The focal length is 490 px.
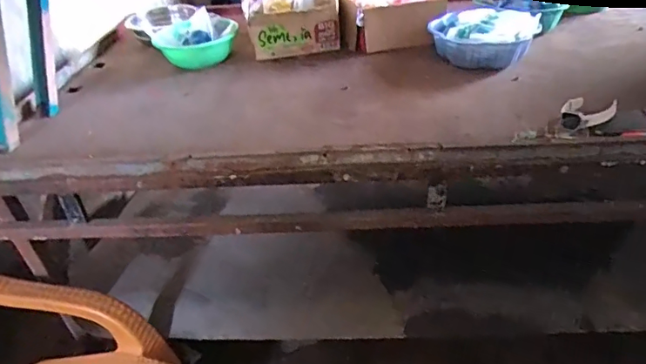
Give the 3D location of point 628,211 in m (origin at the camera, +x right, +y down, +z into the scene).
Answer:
(0.663, 0.063, 1.045)

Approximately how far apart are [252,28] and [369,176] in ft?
2.12

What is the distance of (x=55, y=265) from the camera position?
1254 mm

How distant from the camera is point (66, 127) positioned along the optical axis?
3.727 feet

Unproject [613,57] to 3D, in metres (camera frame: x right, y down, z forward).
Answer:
(0.682, -0.291, 1.120)

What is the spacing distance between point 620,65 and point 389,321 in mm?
817

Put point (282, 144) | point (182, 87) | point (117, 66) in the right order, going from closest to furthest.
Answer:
point (282, 144) → point (182, 87) → point (117, 66)

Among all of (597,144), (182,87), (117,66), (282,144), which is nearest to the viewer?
(597,144)

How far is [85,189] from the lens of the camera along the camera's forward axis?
3.478 ft

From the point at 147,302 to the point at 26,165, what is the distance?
18.85 inches

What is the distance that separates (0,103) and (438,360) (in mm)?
1201

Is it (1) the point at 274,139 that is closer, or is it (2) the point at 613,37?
(1) the point at 274,139

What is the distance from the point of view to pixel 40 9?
1.24m

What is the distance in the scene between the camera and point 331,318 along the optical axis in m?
1.32

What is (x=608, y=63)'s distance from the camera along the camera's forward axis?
1.11 metres

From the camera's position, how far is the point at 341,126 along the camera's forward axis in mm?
1123

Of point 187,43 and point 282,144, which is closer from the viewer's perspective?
point 282,144

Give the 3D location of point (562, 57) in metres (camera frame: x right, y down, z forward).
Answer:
(0.583, -0.304, 1.163)

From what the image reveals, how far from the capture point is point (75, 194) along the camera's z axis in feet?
3.33

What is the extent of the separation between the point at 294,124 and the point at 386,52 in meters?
0.37

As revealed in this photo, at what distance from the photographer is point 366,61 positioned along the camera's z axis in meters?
1.34

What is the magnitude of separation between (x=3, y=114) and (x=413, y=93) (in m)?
0.94

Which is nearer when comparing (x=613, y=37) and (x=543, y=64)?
(x=543, y=64)
